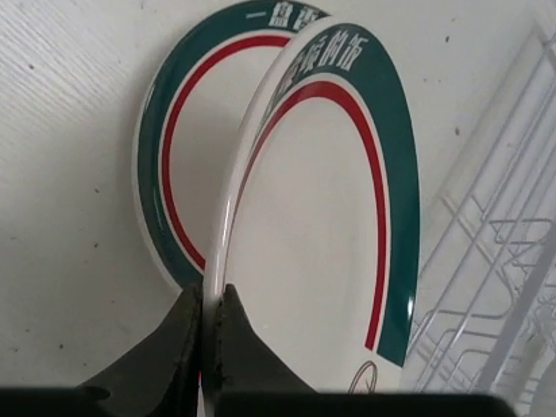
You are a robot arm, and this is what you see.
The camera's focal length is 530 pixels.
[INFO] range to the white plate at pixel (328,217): 234 millimeters
